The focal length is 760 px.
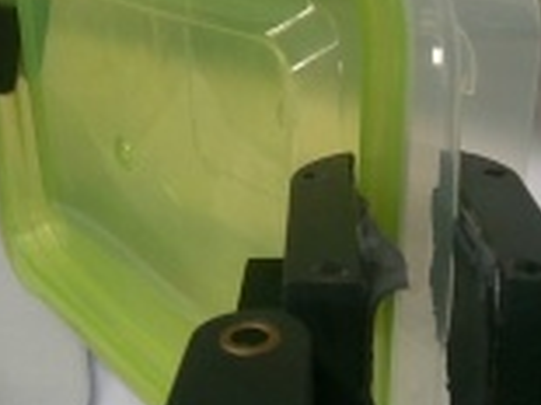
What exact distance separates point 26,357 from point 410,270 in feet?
0.590

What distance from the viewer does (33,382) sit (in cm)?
24.3

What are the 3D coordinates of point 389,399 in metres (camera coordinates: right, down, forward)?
(0.015, 0.025, 0.097)

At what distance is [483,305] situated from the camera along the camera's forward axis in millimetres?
79

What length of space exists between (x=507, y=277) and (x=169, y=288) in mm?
144

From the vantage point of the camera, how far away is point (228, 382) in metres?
0.066

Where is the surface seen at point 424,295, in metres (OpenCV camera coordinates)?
(0.019, 0.012, 0.094)

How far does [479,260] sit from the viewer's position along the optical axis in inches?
3.24

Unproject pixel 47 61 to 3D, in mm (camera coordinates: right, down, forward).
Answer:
(-60, -39, 211)

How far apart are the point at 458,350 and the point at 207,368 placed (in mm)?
33

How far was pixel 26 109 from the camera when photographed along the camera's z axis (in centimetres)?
22.5

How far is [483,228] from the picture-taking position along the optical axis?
8.3 centimetres

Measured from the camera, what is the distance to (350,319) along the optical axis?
7.6 cm

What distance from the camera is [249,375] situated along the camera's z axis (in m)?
0.067

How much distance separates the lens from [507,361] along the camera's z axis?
2.98 inches
